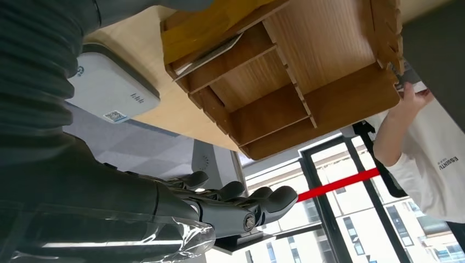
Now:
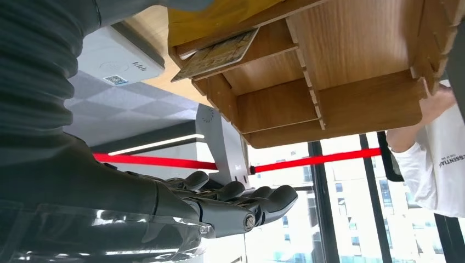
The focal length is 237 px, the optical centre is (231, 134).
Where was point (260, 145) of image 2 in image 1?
[259, 156]
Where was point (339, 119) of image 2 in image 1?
[327, 115]
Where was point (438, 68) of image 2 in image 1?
[397, 47]
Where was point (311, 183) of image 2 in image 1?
[319, 221]
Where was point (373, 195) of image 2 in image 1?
[386, 223]
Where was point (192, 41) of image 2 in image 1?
[185, 56]
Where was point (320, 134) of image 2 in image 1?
[314, 133]
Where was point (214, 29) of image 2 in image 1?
[203, 42]
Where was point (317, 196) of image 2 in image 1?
[329, 235]
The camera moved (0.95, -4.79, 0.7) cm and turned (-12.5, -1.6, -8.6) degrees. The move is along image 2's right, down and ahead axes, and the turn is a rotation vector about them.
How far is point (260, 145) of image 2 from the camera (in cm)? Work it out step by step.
In image 1: (259, 156)
Lens distortion: small
With the camera's turn undone = (259, 156) rotated by (12.5, 1.6, 8.6) degrees = (266, 109)
Parallax in y = 109 - 145 = -36 px
Pixels from centre = 109 - 134 = -25 px
Depth = (focal length * move down - pixels from centre * move ahead) / parallax = (237 * (-4.79) - (-25) * 0.7) / (-36) = (-1135.23 - (-17.5)) / (-36) = -1117.73 / (-36) = 31.0 cm
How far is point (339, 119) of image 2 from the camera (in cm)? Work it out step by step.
In image 1: (327, 115)
Lens distortion: small
With the camera's turn undone = (327, 115) rotated by (12.5, 1.6, 8.6) degrees = (344, 77)
Parallax in y = 77 - 119 = -42 px
Pixels from centre = 77 - 134 = -57 px
Depth = (focal length * move down - pixels from centre * move ahead) / parallax = (237 * (-4.79) - (-57) * 0.7) / (-42) = (-1135.23 - (-39.9)) / (-42) = -1095.33 / (-42) = 26.1 cm
